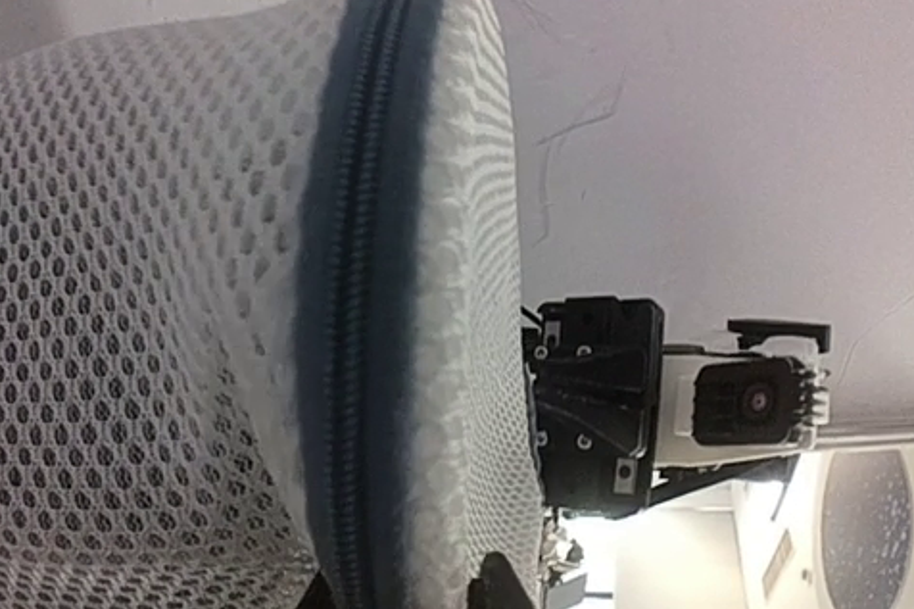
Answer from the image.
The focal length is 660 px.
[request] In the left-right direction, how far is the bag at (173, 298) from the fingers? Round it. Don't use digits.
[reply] three centimetres to the left
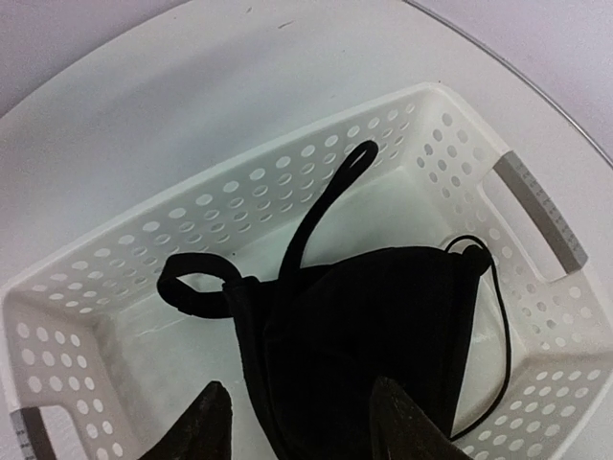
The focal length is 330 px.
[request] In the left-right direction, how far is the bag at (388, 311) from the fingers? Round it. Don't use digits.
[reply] four centimetres to the right
